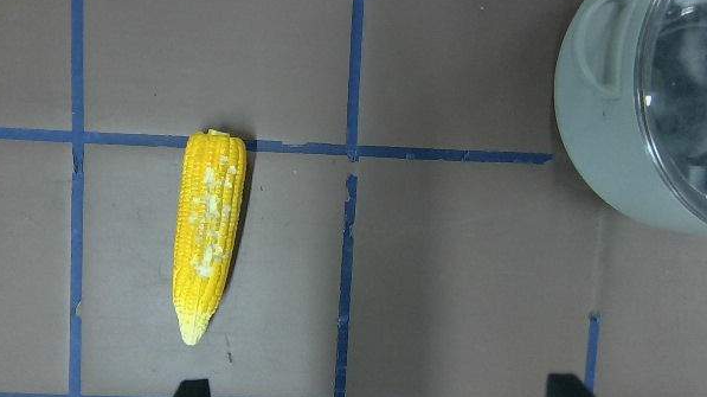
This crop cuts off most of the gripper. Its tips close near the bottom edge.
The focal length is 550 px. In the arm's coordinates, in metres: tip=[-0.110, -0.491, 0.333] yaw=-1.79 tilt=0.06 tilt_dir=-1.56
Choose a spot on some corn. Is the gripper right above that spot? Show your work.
Corn: pixel (216, 155)
Going straight down, the gripper lands at: (322, 222)
Gap right in the image ~ -0.088 m
Gap up in the image ~ 0.061 m
Image right, in the arm's axes = (cos(yaw), sin(yaw)) = (cos(-1.79), sin(-1.79)) = (-0.217, -0.976)
Image up, in the arm's axes = (-sin(yaw), cos(yaw)) = (0.976, -0.217)
Move = gap right * image right + gap up * image up = -0.088 * (-0.217, -0.976) + 0.061 * (0.976, -0.217) = (0.079, 0.073) m
New position = tip + move = (-0.110, -0.491) + (0.079, 0.073) = (-0.031, -0.418) m
Length of the move = sqrt(0.079**2 + 0.073**2) = 0.108 m
Lined up (within 0.02 m)? 0.108 >= 0.02, so no
